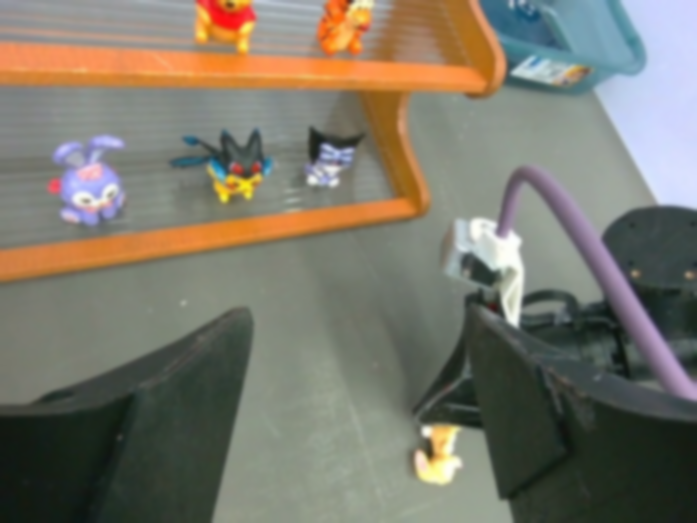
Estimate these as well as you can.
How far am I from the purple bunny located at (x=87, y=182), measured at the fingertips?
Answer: about 22.3 centimetres
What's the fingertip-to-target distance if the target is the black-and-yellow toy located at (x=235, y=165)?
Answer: about 20.8 centimetres
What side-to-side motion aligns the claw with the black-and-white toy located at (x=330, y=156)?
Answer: left 2.3 centimetres
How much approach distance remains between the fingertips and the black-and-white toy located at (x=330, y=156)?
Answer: about 21.9 centimetres
